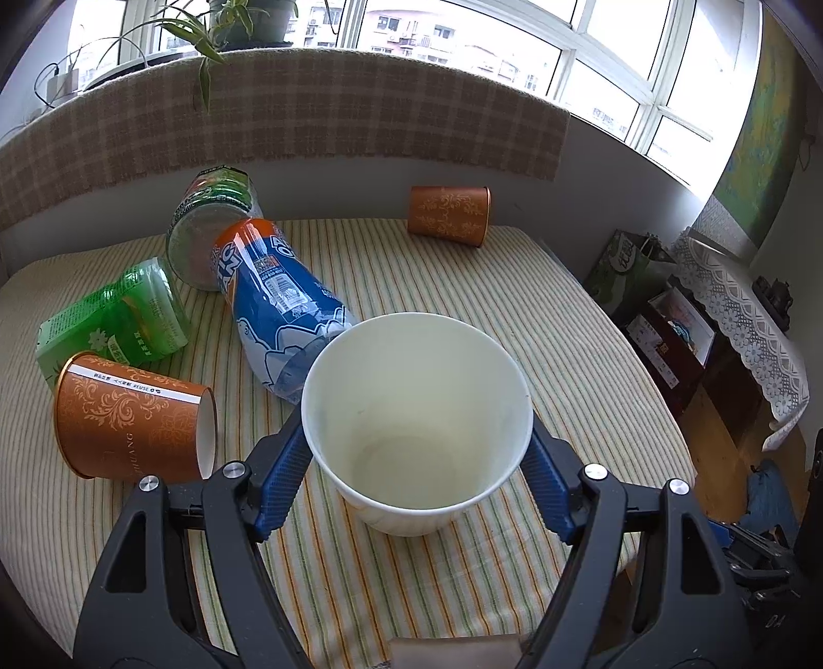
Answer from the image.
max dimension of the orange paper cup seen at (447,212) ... 0.084 m
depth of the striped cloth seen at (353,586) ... 0.120 m
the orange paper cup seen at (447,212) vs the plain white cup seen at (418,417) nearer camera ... The plain white cup
